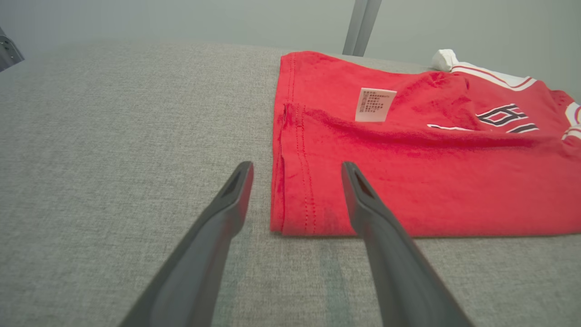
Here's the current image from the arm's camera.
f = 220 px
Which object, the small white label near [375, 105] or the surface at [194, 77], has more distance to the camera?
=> Farther: the surface at [194, 77]
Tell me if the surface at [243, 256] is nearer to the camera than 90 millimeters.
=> No
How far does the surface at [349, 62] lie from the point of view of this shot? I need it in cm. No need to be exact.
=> 26 centimeters.
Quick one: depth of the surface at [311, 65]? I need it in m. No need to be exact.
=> Approximately 0.25 meters.
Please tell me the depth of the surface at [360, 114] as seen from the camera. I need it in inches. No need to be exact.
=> That's 7 inches.
